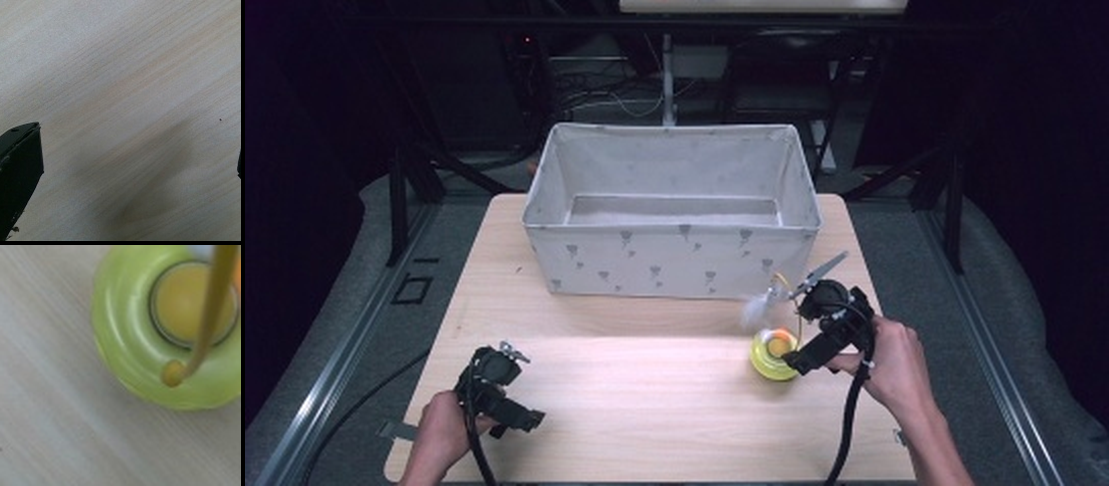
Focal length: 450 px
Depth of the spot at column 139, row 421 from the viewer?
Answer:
The spot at column 139, row 421 sits about 23.4 cm away.
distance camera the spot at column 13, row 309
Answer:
It's roughly 23.8 cm from the lens.
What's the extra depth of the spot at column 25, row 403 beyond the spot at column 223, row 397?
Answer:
I'd say 4.5 cm.
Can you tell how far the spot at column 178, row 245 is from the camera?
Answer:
It's about 17.8 cm away.
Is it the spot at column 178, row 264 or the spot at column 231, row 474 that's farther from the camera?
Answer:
The spot at column 231, row 474 is further.
